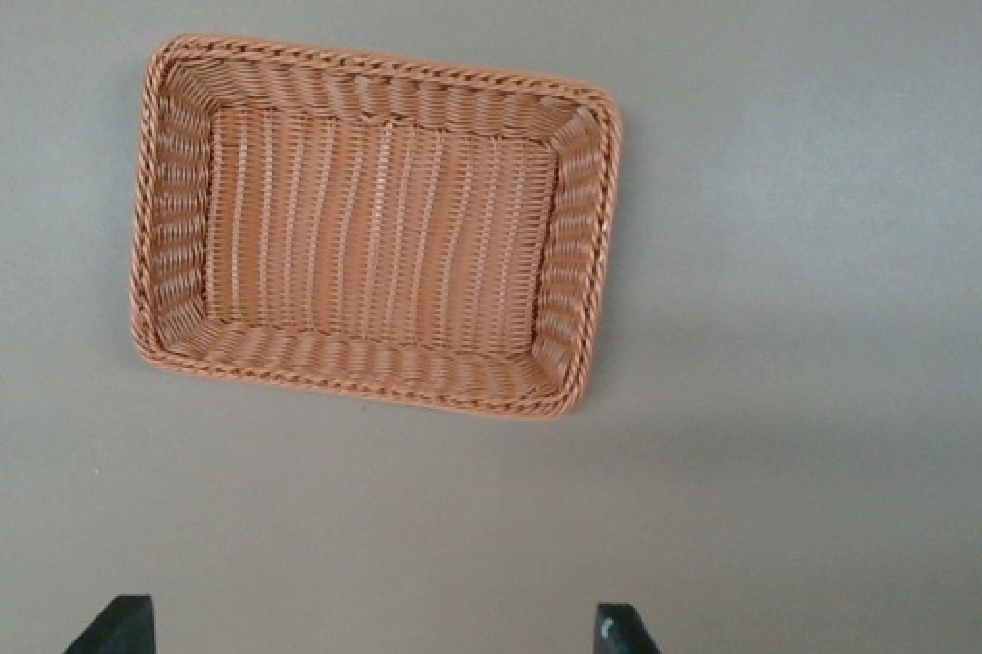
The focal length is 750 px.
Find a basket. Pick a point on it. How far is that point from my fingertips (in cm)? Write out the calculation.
Where the fingertips would meet: at (375, 644), depth ≈ 16.4 cm
Basket: at (367, 226), depth ≈ 60.4 cm
Ahead = object depth − fingertip depth = 60.4 − 16.4 = 44.0 cm
Right of the fingertips ≈ -3.4 cm
Down from the fingertips ≈ -17.1 cm
Total distance = √(ahead² + right² + down²) = √(44.0² + (-3.4)² + (-17.1)²) = 47.3 cm
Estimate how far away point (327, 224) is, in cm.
60.4
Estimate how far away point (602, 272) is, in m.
0.55
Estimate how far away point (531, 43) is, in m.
0.58
